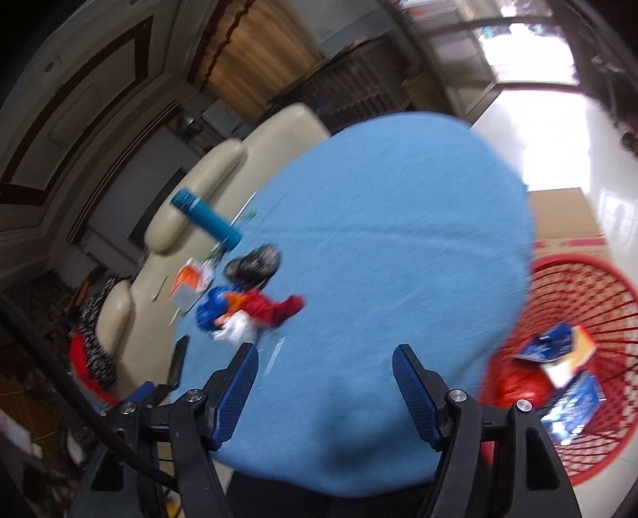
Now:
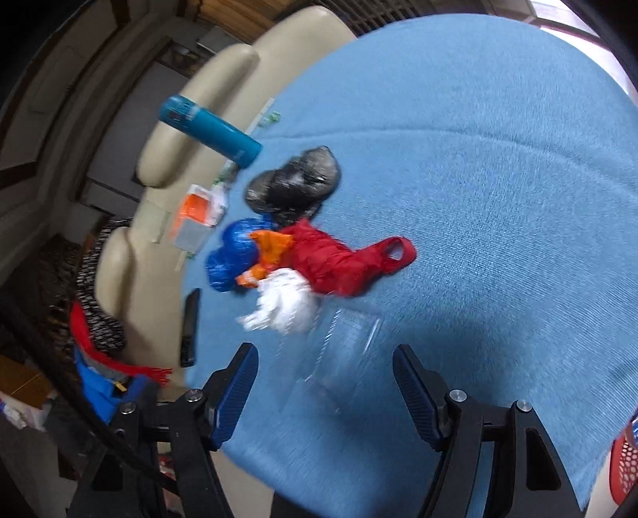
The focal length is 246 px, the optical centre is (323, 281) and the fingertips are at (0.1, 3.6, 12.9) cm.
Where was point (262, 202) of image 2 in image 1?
[233, 277]
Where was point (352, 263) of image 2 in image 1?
[270, 308]
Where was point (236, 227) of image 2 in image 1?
[217, 290]
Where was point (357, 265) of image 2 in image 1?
[272, 308]
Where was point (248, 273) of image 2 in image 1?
[222, 317]
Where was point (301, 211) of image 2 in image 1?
[256, 284]
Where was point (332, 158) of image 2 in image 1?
[277, 251]
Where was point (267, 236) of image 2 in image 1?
[234, 295]
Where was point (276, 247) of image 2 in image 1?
[238, 301]
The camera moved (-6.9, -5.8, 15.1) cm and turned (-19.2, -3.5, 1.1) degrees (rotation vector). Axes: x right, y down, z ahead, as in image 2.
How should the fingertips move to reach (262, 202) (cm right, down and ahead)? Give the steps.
In image 1: (233, 277)
Lens distortion: too large to triangulate
Depth by eye ≈ 26.6 cm
Right of the camera ≈ -6.9 cm
Down from the camera ≈ -9.0 cm
Offset = (right, down, depth) - fingertips = (-6.9, -9.0, 26.6) - (0.1, 3.6, 12.9) = (-7.0, -12.6, 13.7) cm
Between the fingers? no
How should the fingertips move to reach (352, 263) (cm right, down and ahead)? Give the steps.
In image 1: (270, 308)
Lens distortion: small
Corrected for the turn = (270, 308) rotated by (19.2, 3.5, -1.1) degrees = (285, 226)
Shift in x = 285 - 352 = -67 px
Pixels from centre = 285 - 323 = -38 px
Depth = (focal length × move right - pixels from centre × move ahead) / shift = (246 × (-6.9) - (-38) × 15.1) / (-67) = (-1697.4 - (-573.8)) / (-67) = -1123.6 / (-67) = 16.8 cm
Right of the camera = (x - centre x) × depth / focal length = (352 - 323) × 16.8 / 246 = 2.0 cm
Down from the camera = (y - centre y) × depth / focal length = (263 - 281) × 16.8 / 246 = -1.2 cm
Offset = (right, down, depth) - fingertips = (2.0, -1.2, 16.8) - (0.1, 3.6, 12.9) = (1.9, -4.8, 3.9) cm
Between the fingers? no
